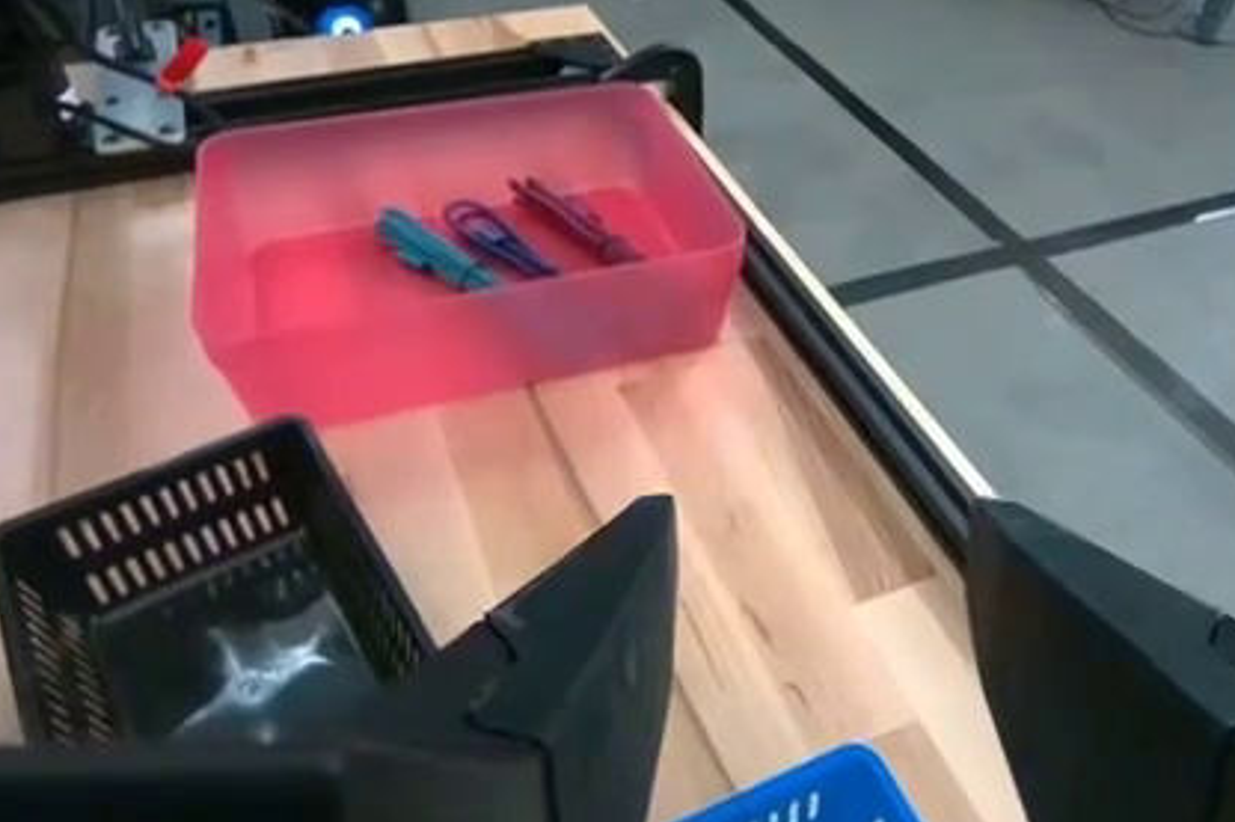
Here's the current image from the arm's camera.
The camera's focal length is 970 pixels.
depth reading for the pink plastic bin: 42 cm
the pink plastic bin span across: 26 cm
